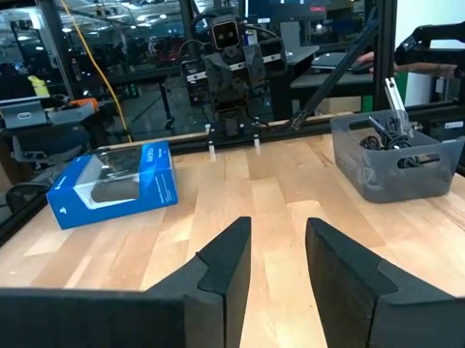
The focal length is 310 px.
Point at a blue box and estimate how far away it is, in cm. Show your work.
Location: (115, 183)
Edges: (48, 198), (173, 170)
Span in pixels = sqrt((173 - 48)^2 + (198 - 170)^2) = 128 px
Physical span: about 19.1 cm
Distance from the camera = focal length * physical span / span in pixels = 310 * 19.1 / 128 = 46.3 cm
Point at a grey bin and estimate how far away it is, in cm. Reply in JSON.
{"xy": [387, 184], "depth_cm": 43.0}
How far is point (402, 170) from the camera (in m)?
0.420
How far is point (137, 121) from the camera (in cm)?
348.4
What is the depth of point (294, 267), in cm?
34.9
